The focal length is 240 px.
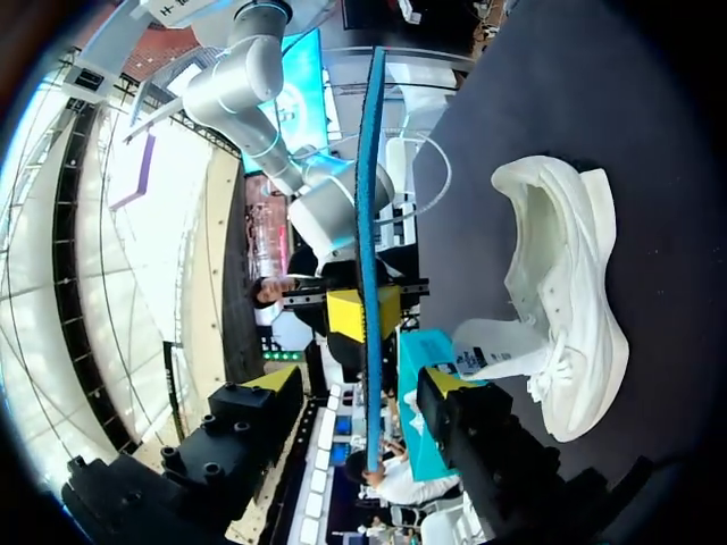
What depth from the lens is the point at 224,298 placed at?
5.217m

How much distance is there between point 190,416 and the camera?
402.9 centimetres

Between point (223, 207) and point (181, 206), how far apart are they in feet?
3.846

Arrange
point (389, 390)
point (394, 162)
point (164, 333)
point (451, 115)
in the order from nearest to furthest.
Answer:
point (451, 115) → point (394, 162) → point (389, 390) → point (164, 333)

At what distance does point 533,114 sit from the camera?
0.204 metres

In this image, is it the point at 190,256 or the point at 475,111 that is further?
the point at 190,256

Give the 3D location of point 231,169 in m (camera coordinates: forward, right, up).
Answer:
(5.177, -3.418, 2.843)

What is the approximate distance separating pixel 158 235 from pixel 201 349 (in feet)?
9.290

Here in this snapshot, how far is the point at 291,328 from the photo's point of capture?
5.075 m

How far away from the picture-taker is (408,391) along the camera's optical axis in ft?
2.549

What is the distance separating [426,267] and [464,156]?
0.491 metres

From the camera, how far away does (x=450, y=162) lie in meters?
0.545

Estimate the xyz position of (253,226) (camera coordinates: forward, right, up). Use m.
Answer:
(5.963, -2.918, 1.398)

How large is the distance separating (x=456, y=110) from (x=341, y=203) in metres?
0.390

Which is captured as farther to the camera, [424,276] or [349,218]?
[424,276]

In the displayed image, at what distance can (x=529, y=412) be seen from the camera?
0.837 feet

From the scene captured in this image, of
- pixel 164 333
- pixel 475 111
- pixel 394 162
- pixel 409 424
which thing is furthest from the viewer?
pixel 164 333

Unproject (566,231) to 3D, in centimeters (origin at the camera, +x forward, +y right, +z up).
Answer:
(13.1, 15.5, 3.6)

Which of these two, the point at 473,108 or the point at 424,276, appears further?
the point at 424,276

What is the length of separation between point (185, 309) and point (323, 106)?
17.479 ft

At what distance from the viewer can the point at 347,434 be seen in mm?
5762

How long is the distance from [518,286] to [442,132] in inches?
21.98

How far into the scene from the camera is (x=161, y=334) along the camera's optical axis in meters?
3.851
